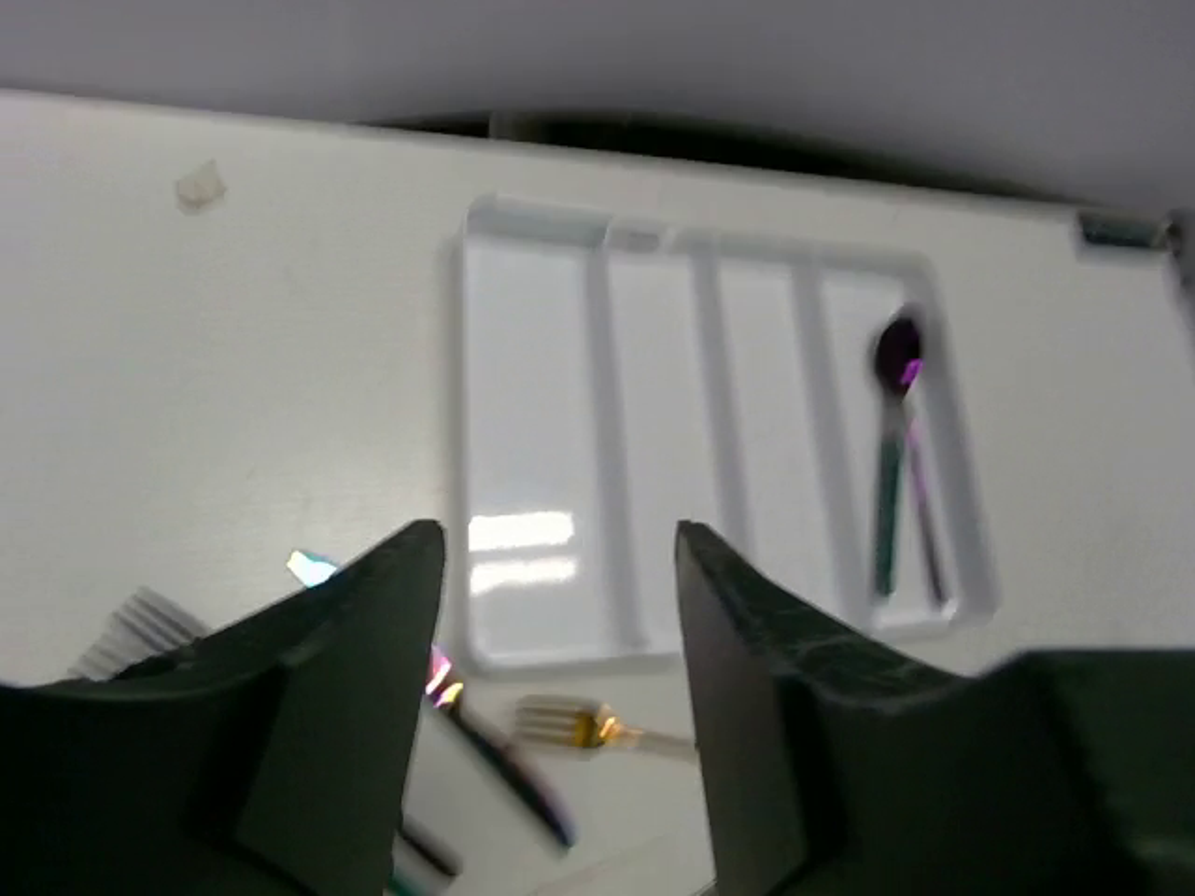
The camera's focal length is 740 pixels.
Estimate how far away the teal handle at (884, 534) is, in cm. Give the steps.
Physical size ≈ 11.4 cm
Endpoints: (881, 594), (891, 436)
Size in the image = sqrt((891 - 881)^2 + (594 - 436)^2) = 158 px
Depth = focal length * physical size / size in the image = 740 * 11.4 / 158 = 53.4 cm
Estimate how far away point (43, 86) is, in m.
0.410
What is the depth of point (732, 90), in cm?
49.3
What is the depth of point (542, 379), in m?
0.455
